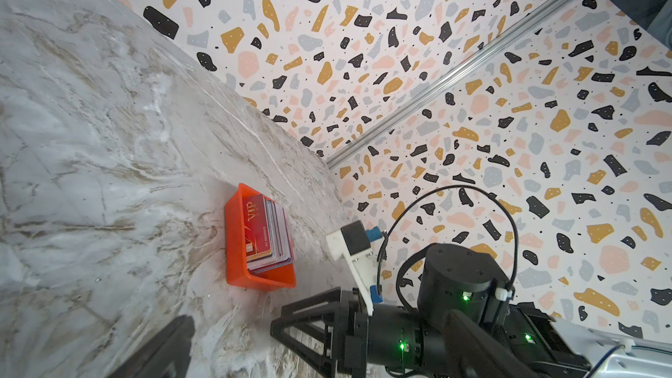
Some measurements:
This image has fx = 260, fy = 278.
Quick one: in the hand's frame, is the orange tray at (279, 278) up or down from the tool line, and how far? 18.6 cm down
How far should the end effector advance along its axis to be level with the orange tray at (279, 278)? 20.8 cm
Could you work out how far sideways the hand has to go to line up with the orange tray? 4.9 cm left
